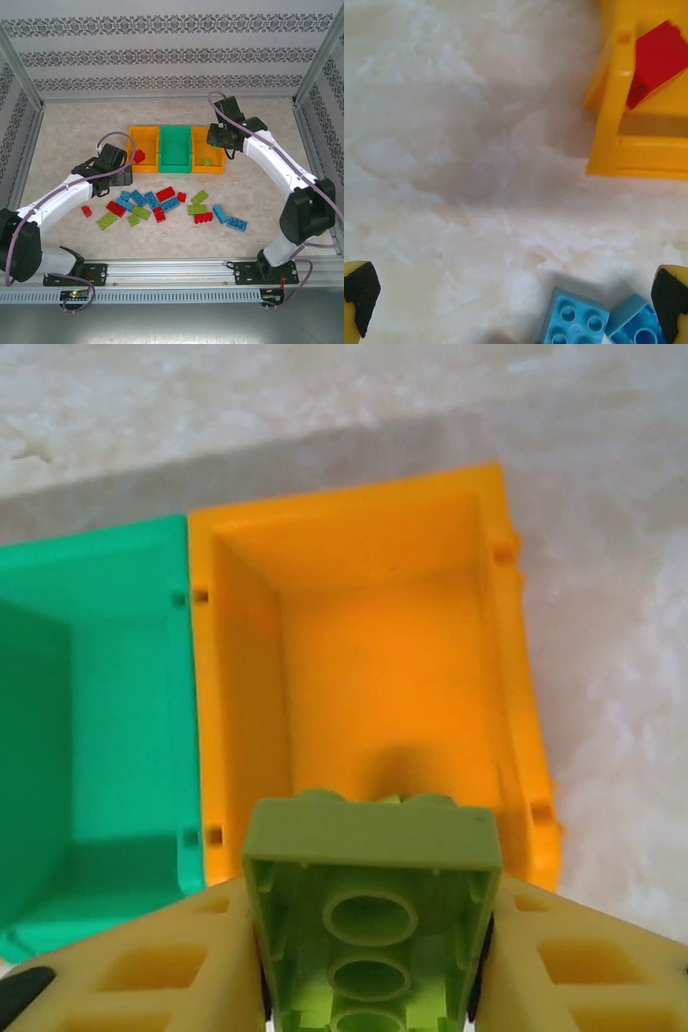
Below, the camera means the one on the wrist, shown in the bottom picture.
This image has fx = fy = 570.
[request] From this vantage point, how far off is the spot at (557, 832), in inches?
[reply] 7.1 in
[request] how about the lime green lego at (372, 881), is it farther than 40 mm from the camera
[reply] yes
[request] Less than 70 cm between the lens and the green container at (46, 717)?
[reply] yes
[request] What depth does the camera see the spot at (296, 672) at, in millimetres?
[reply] 283 mm
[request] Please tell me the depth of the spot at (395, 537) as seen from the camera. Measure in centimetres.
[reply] 23.4 cm
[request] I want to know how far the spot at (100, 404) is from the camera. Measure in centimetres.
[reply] 33.5 cm
